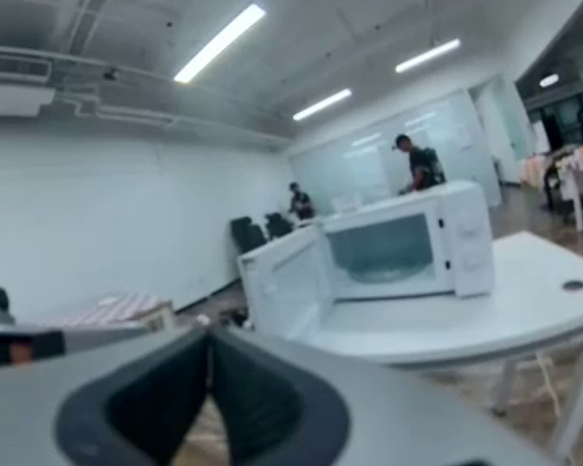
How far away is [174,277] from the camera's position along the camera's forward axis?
3159mm

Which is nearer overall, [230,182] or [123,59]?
[123,59]

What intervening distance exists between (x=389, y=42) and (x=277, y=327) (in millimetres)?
5633

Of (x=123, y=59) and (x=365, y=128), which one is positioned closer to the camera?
(x=123, y=59)

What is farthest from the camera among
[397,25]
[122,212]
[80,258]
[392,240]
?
[397,25]

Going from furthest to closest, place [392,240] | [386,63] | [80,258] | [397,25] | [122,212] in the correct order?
[386,63]
[397,25]
[122,212]
[80,258]
[392,240]

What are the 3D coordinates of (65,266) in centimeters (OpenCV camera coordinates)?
(-244.7, 45.2, 193.6)

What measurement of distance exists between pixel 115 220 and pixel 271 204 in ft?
11.559

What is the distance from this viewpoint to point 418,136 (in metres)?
5.020

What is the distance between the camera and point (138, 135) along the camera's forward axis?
300.1cm

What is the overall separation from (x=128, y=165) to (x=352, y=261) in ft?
10.681

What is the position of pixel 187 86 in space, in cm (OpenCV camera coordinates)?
(-164.6, -252.7, 343.4)

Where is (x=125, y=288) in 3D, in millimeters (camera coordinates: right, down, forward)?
(-1997, 759, 2520)

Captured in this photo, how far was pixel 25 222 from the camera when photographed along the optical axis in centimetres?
158.8

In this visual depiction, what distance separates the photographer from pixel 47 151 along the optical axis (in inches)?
72.50

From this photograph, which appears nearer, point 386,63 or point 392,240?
point 392,240

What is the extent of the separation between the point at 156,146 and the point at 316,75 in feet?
11.913

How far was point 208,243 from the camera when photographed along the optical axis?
3805 millimetres

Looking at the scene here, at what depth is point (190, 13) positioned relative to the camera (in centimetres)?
216.3

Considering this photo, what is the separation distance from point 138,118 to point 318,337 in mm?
3453

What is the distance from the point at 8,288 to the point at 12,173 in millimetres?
1328

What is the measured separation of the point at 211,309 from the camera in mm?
3117

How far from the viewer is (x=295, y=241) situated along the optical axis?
598 millimetres
